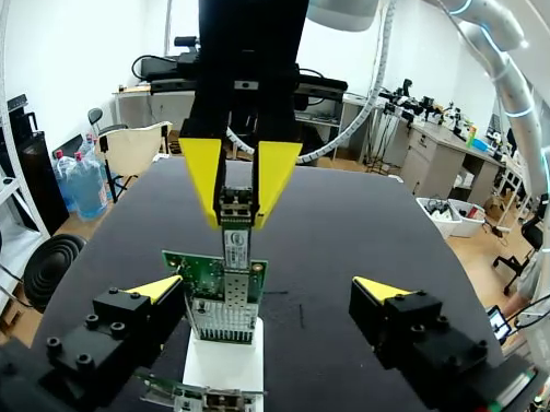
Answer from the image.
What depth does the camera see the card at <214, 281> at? About 0.145 m.
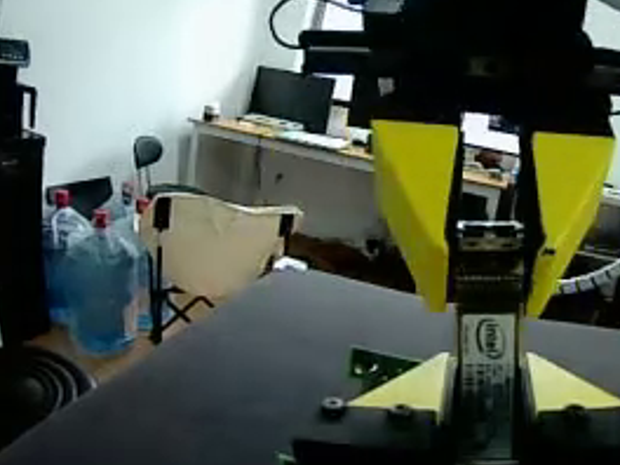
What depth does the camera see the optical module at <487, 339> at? About 0.093 m.
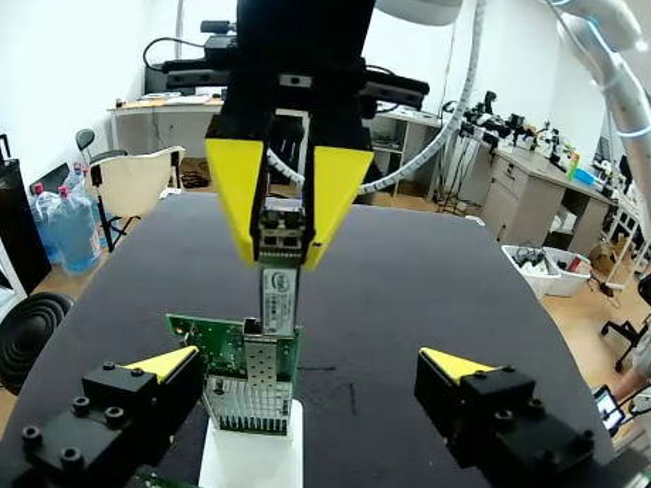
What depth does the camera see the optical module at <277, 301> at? About 0.118 m.
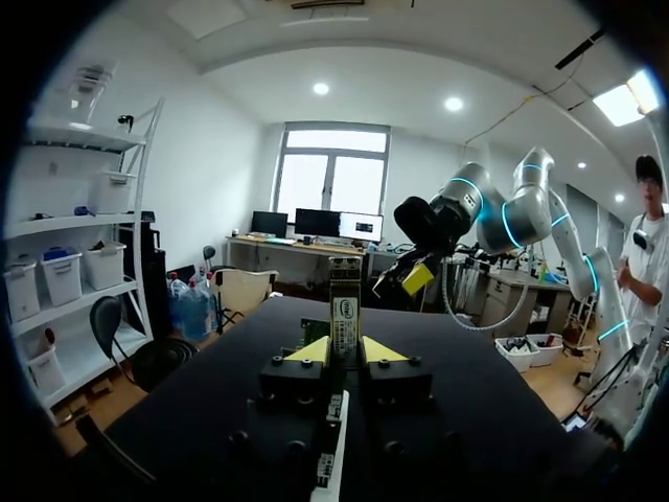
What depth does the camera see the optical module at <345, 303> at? About 0.114 m.
